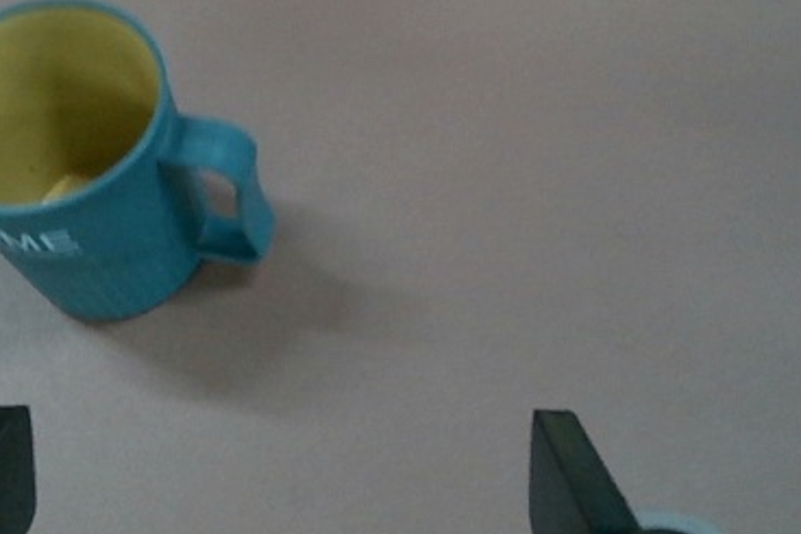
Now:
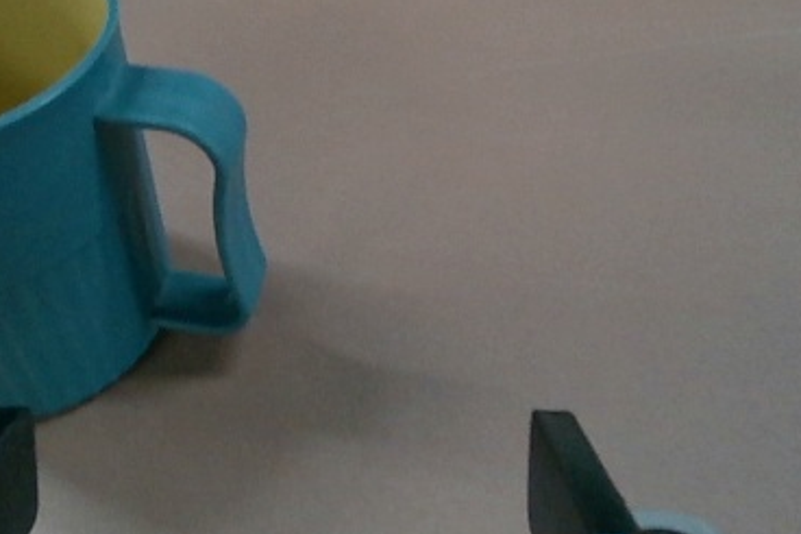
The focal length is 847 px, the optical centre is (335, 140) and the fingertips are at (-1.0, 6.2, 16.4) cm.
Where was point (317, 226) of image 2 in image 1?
[315, 169]
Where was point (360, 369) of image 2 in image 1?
[340, 284]
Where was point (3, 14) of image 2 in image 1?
[80, 50]
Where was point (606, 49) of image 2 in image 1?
[553, 8]
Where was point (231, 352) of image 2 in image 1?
[252, 271]
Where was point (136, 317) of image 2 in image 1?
[185, 255]
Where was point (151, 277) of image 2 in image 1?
[195, 229]
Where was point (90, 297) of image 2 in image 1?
[156, 253]
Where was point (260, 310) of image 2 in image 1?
[271, 244]
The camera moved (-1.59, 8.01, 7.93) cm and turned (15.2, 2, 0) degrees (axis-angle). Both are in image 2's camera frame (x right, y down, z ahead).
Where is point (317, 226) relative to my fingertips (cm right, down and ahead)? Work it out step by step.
In image 1: (315, 169)
Lens distortion: small
Corrected for the turn = (315, 169) rotated by (-15.2, -2, 0) degrees = (284, 402)
Parallax in y = 402 - 226 = 176 px
Pixels from centre = 402 - 140 = 262 px
Depth = (focal length * move down - pixels from centre * move ahead) / parallax = (847 * 8.01 - 262 * 7.93) / 176 = (6784.47 - 2077.66) / 176 = 4706.81 / 176 = 26.7 cm
Right of the camera = (x - centre x) * depth / focal length = (317 - 335) * 26.7 / 847 = -0.6 cm
Down from the camera = (y - centre y) * depth / focal length = (226 - 140) * 26.7 / 847 = 2.7 cm
Offset = (right, down, depth) - fingertips = (-0.6, 2.7, 26.7) - (-1.0, 6.2, 16.4) = (0.4, -3.5, 10.3) cm
Between the fingers? no
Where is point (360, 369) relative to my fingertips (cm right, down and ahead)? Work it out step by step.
In image 1: (340, 284)
Lens distortion: small
Corrected for the turn = (340, 284) rotated by (-15.2, -2, 0) degrees = (309, 532)
Parallax in y = 532 - 369 = 163 px
Pixels from centre = 532 - 140 = 392 px
Depth = (focal length * move down - pixels from centre * move ahead) / parallax = (847 * 8.01 - 392 * 7.93) / 163 = (6784.47 - 3108.56) / 163 = 3675.91 / 163 = 22.6 cm
Right of the camera = (x - centre x) * depth / focal length = (360 - 335) * 22.6 / 847 = 0.7 cm
Down from the camera = (y - centre y) * depth / focal length = (369 - 140) * 22.6 / 847 = 6.1 cm
Offset = (right, down, depth) - fingertips = (0.7, 6.1, 22.6) - (-1.0, 6.2, 16.4) = (1.7, -0.1, 6.2) cm
Between the fingers? no
